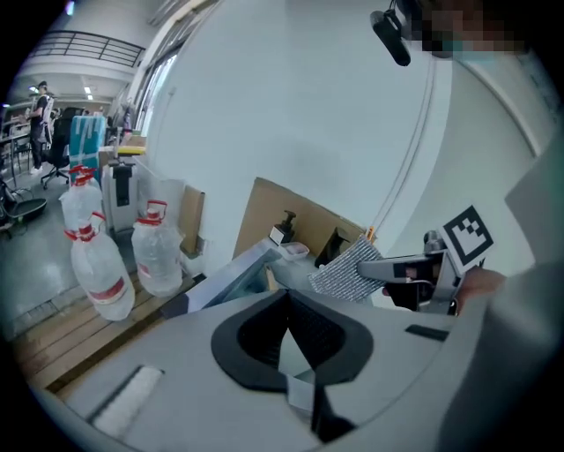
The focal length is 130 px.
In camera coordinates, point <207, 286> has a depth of 26.3 centimeters.
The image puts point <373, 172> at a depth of 46.3 centimeters.
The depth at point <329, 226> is 54.9 centimeters.
